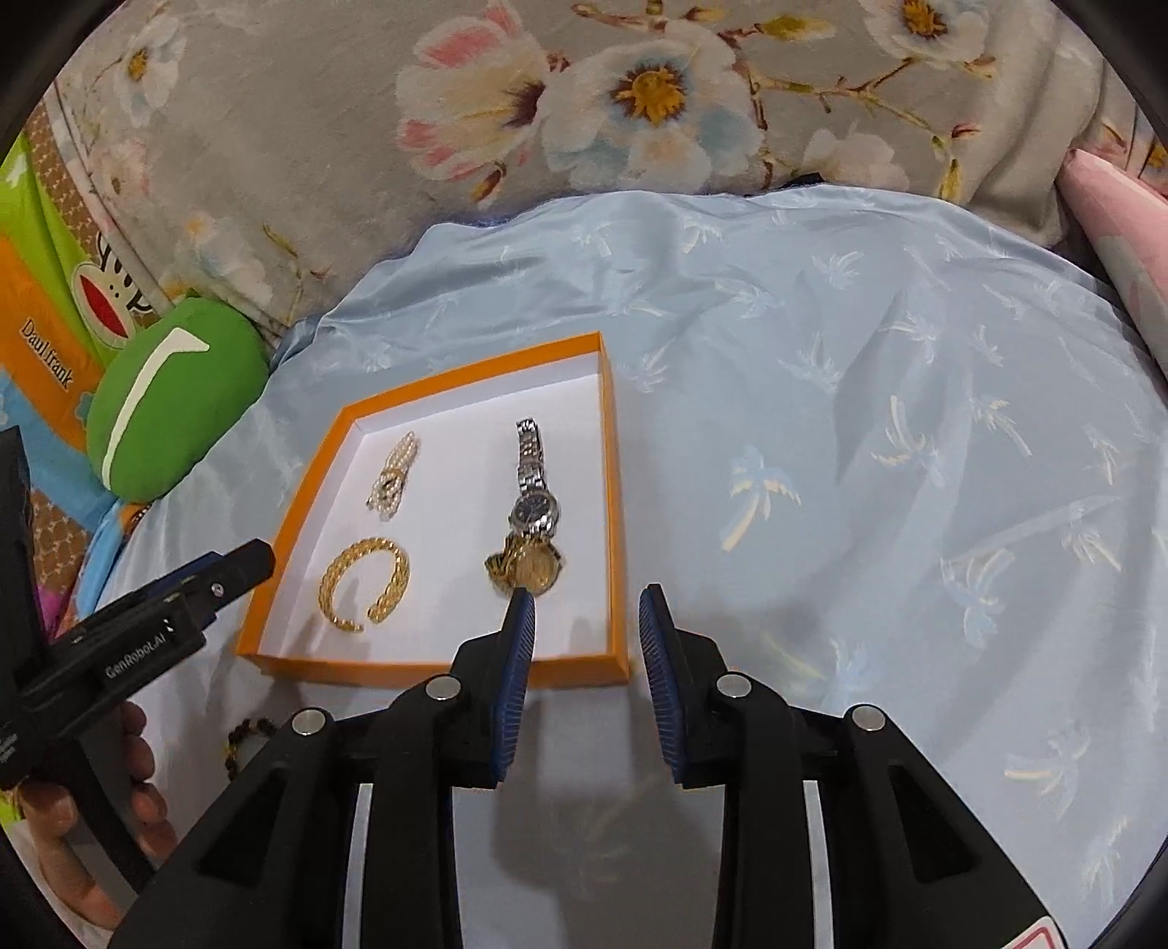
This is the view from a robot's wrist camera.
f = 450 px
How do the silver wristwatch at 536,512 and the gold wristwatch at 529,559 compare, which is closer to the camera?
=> The gold wristwatch.
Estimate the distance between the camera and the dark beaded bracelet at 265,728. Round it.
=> 7 in.
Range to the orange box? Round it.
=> 10 in.
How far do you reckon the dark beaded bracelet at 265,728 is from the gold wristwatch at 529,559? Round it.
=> 7 in.
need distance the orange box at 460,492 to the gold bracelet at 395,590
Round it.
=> 3 in.
